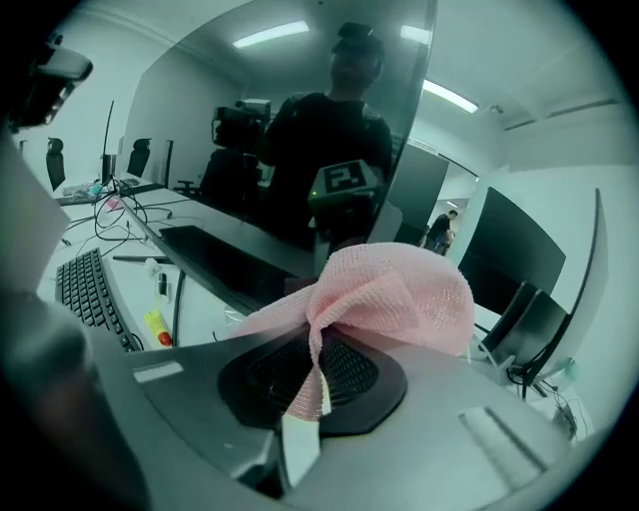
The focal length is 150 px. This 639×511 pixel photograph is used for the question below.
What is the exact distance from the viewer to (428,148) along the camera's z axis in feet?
6.07

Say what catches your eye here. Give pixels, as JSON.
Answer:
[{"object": "pink cloth", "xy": [390, 294]}]

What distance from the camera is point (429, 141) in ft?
5.97
